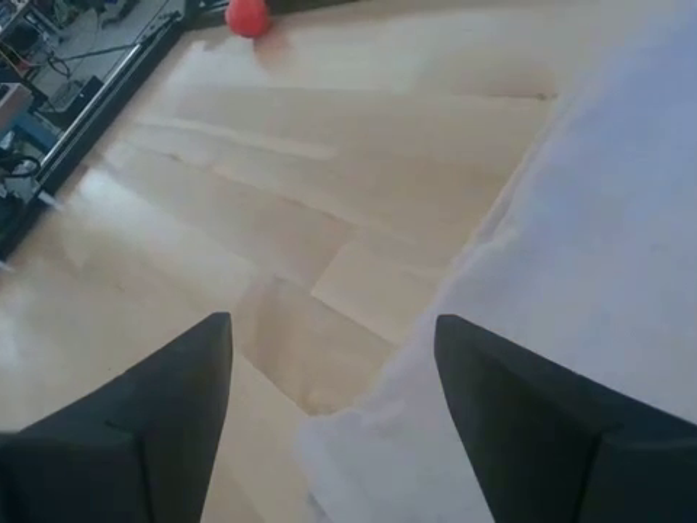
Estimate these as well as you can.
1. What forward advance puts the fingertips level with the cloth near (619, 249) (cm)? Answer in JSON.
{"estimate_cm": 5.4}
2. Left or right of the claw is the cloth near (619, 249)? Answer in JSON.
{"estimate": "right"}
